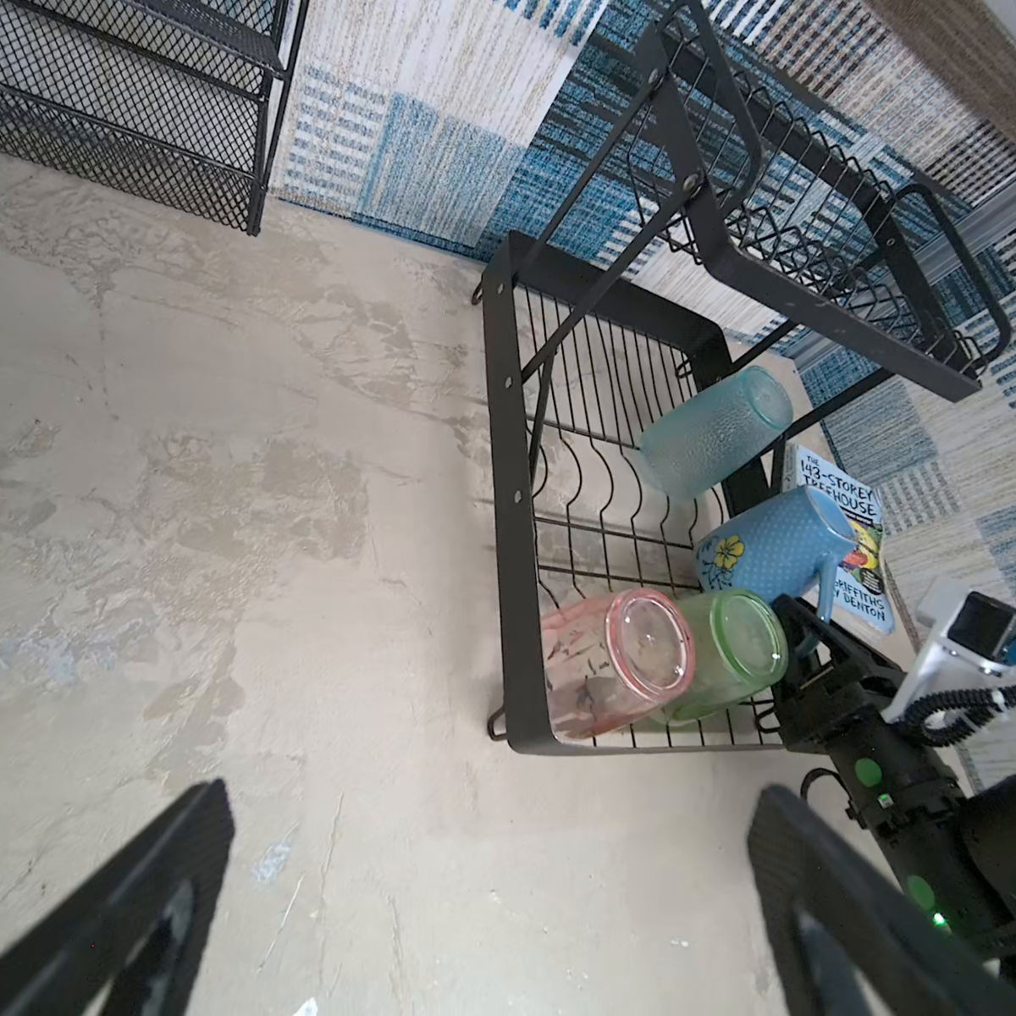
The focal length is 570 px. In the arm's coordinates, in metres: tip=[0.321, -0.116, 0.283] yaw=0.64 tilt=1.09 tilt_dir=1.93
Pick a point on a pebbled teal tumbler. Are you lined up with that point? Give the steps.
Pebbled teal tumbler: pixel (710, 435)
Going straight down, the gripper lands at: (252, 852)
Offset right in the image ≈ 0.298 m
Offset up in the image ≈ 0.288 m
Image right, in the arm's axes = (cos(yaw), sin(yaw)) = (cos(0.64), sin(0.64)) = (0.802, 0.597)
Image up, in the arm's axes = (-sin(yaw), cos(yaw)) = (-0.597, 0.802)
Move = offset right × image right + offset up × image up = 0.298 × (0.802, 0.597) + 0.288 × (-0.597, 0.802) = (0.067, 0.409) m
New position = tip + move = (0.321, -0.116) + (0.067, 0.409) = (0.388, 0.293) m
Distance to move = √(0.067² + 0.409²) = 0.414 m
Lined up (within 0.02 m)? 0.414 ≥ 0.02, so no
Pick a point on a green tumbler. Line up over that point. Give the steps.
Green tumbler: pixel (738, 632)
Going straight down, the gripper lands at: (252, 852)
Offset right in the image ≈ 0.261 m
Offset up in the image ≈ 0.115 m
Image right, in the arm's axes = (cos(yaw), sin(yaw)) = (cos(0.64), sin(0.64)) = (0.802, 0.597)
Image up, in the arm's axes = (-sin(yaw), cos(yaw)) = (-0.597, 0.802)
Move = offset right × image right + offset up × image up = 0.261 × (0.802, 0.597) + 0.115 × (-0.597, 0.802) = (0.141, 0.248) m
New position = tip + move = (0.321, -0.116) + (0.141, 0.248) = (0.462, 0.132) m
Distance to move = √(0.141² + 0.248²) = 0.285 m
Lined up already (within 0.02 m)? 0.285 ≥ 0.02, so no
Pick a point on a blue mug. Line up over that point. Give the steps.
Blue mug: pixel (778, 548)
Going straight down, the gripper lands at: (252, 852)
Offset right in the image ≈ 0.334 m
Offset up in the image ≈ 0.190 m
Image right, in the arm's axes = (cos(yaw), sin(yaw)) = (cos(0.64), sin(0.64)) = (0.802, 0.597)
Image up, in the arm's axes = (-sin(yaw), cos(yaw)) = (-0.597, 0.802)
Move = offset right × image right + offset up × image up = 0.334 × (0.802, 0.597) + 0.190 × (-0.597, 0.802) = (0.154, 0.352) m
New position = tip + move = (0.321, -0.116) + (0.154, 0.352) = (0.475, 0.236) m
Distance to move = √(0.154² + 0.352²) = 0.384 m
Lined up already (within 0.02 m)? 0.384 ≥ 0.02, so no
